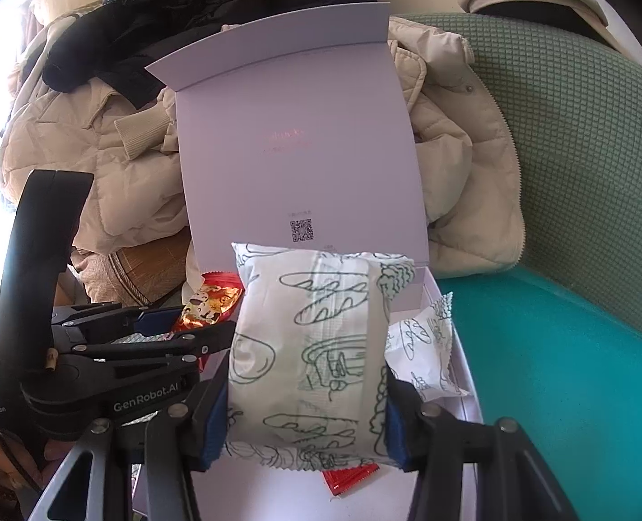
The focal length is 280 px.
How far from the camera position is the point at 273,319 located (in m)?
0.09

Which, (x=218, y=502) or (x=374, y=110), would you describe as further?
(x=374, y=110)

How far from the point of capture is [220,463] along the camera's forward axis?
0.550 feet

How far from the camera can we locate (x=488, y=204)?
26.1 centimetres

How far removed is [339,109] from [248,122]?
0.08 m

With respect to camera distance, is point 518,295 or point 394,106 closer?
point 394,106

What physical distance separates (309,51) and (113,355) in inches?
11.08

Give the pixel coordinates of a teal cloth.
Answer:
[554,378]

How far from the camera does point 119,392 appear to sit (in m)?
0.07

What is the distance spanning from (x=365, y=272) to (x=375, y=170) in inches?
6.20

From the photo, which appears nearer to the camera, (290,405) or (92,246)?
(290,405)

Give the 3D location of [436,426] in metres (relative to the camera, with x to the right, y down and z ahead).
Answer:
(0.034, 0.047, 0.064)

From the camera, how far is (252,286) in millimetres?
97

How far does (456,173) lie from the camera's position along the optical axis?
0.24 m

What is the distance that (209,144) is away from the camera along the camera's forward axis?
0.766 ft

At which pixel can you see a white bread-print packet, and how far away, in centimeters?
(310, 355), 8.5 centimeters

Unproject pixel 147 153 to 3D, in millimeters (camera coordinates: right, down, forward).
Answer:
(-193, -128, 254)

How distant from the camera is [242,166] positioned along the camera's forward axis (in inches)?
9.27

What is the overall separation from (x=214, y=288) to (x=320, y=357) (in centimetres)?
13.7
